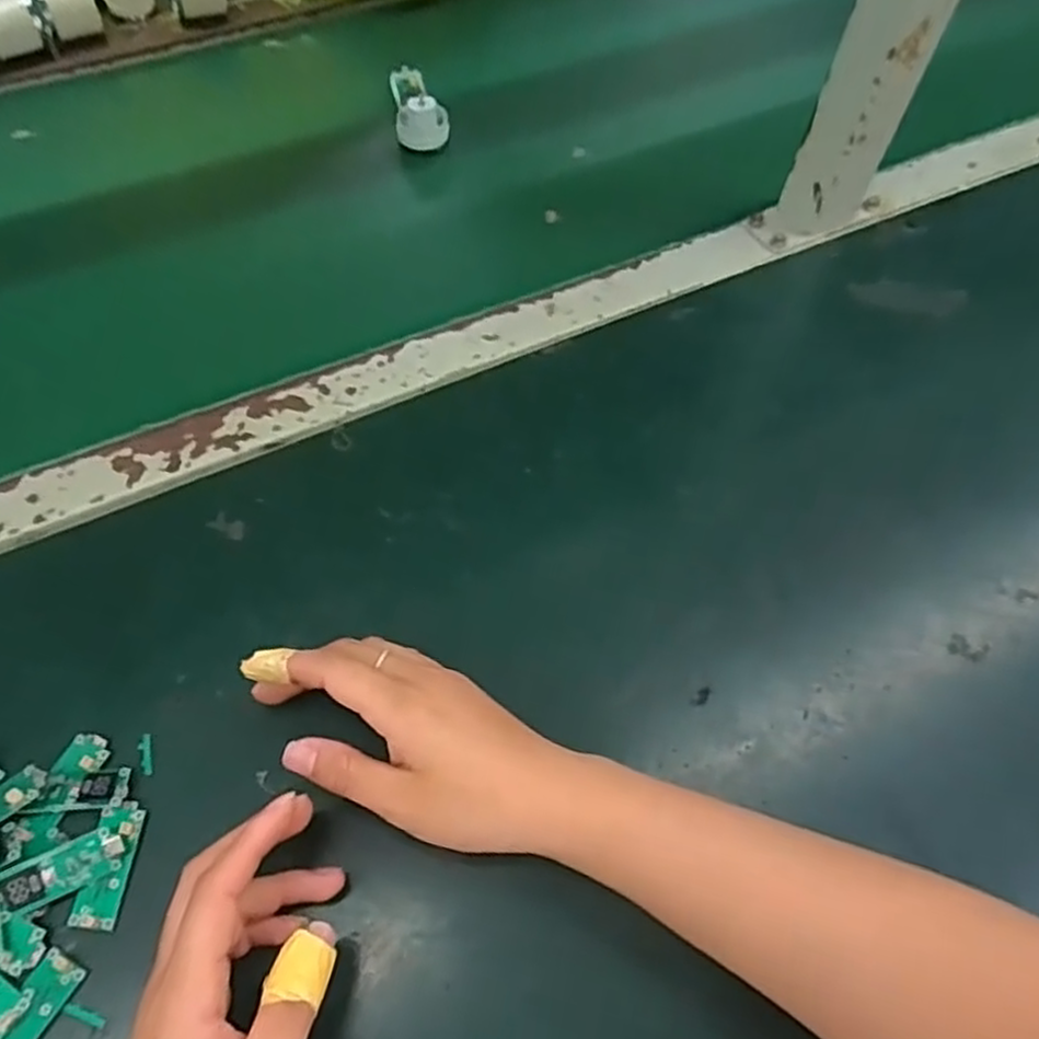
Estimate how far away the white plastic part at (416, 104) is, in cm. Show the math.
Edges: (411, 67), (423, 153)
Actual size ≈ 6.9 cm
Size in pixels = sqrt((423 - 411)^2 + (153 - 67)^2) = 87 px
Focal length ≈ 790 px
Distance = focal length * actual size / size in pixels = 790 * 6.9 / 87 = 62.7 cm
